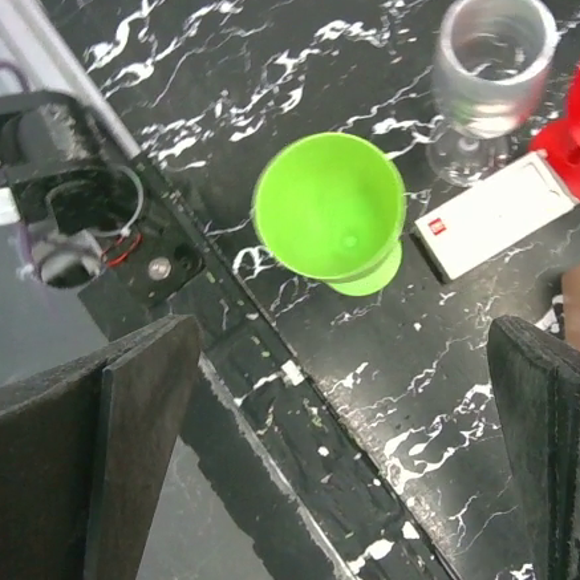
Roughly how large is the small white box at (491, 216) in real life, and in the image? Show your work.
Physical size ≈ 11.5 cm
Edge pixels: (431, 252), (557, 177)
Size in pixels = √((557 − 431)² + (252 − 177)²) = 147 px
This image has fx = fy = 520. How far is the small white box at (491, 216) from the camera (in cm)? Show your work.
Distance from the camera = focal length × physical size / size in pixels = 520 × 11.5 / 147 = 40.7 cm
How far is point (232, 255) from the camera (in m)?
0.462
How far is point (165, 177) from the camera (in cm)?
47.8
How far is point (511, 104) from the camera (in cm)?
29.7
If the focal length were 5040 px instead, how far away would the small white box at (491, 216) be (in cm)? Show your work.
Distance from the camera = focal length × physical size / size in pixels = 5040 × 11.5 / 147 = 394.3 cm
